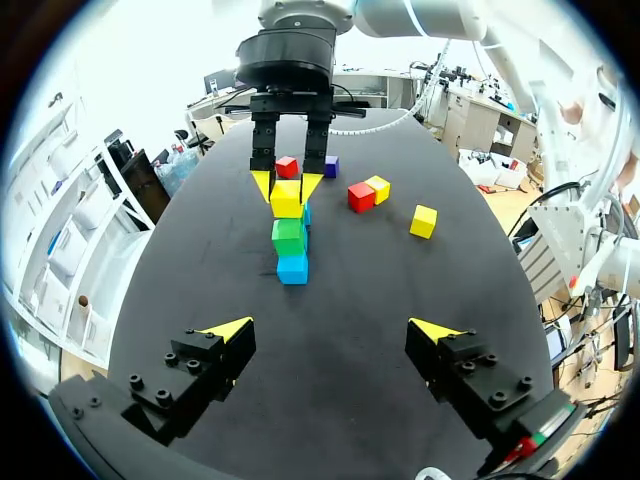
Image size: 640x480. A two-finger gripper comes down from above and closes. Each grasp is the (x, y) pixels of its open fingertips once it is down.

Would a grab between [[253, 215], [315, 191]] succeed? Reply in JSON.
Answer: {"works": true}

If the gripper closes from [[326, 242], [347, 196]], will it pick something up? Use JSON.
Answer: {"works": false, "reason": "misses"}

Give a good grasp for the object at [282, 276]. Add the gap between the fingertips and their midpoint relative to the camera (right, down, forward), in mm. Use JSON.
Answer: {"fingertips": [[262, 211], [312, 205]], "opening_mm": 59, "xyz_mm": [-49, -41, 234]}

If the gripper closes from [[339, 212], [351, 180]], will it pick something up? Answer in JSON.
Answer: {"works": false, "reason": "slips"}

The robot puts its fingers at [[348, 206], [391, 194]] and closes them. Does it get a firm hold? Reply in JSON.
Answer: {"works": true}

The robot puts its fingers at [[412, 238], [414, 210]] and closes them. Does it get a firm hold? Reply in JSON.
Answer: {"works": true}

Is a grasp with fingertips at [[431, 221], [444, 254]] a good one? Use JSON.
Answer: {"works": false, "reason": "finger_hits_object"}

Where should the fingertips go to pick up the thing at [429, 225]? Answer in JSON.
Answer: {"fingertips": [[405, 220], [438, 231]]}

